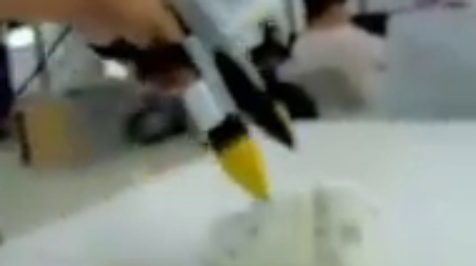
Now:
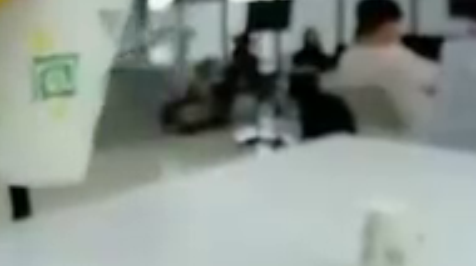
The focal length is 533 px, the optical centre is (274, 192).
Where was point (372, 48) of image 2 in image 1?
[322, 32]
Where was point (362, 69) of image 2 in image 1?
[315, 53]
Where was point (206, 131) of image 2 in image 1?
[170, 139]
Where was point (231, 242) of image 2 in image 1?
[194, 241]
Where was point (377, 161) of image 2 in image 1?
[335, 143]
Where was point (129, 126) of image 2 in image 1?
[94, 144]
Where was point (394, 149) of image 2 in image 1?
[352, 128]
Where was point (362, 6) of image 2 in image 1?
out of view
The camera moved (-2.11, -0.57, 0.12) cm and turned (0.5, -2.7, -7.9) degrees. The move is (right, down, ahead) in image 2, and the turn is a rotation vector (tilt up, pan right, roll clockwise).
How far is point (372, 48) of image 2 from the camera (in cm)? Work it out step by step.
In image 1: (322, 32)
Lens distortion: too large to triangulate
Depth by eye ≈ 227.4 cm
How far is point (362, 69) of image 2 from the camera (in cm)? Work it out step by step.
In image 1: (315, 53)
Lens distortion: small
Corrected for the turn = (315, 53) rotated by (-0.5, 2.7, 7.9) degrees = (359, 66)
Shift in x = 359 − 362 = -3 px, too small to triangulate
Depth by eye ≈ 231.3 cm
